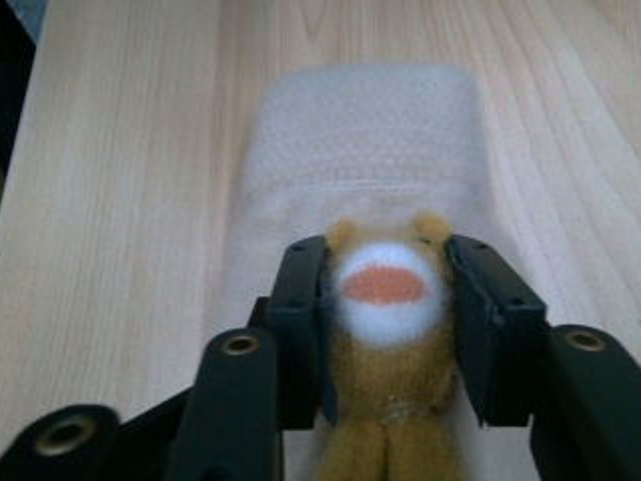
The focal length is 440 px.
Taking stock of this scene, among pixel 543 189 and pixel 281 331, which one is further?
pixel 543 189

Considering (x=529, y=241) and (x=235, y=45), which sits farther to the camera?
(x=235, y=45)

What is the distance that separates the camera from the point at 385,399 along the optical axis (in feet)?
0.276

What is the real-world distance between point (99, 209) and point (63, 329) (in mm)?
46

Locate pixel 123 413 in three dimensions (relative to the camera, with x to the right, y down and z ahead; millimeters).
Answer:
(-65, 57, 147)

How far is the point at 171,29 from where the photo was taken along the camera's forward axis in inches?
7.94

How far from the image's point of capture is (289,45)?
0.192 meters

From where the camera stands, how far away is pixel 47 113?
7.57 inches

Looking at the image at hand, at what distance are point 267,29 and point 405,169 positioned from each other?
131mm

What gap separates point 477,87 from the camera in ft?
0.576

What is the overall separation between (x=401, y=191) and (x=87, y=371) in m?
0.125

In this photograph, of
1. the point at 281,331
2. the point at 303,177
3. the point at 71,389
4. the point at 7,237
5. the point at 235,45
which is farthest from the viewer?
the point at 235,45

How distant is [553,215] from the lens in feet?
0.505

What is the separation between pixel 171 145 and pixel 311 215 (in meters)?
0.104

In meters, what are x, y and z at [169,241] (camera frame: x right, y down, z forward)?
(-0.056, 0.000, 0.166)

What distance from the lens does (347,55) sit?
18.7 centimetres

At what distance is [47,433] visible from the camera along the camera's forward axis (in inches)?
2.22

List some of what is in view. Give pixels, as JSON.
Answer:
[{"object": "small tan plush toy", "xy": [385, 347]}]
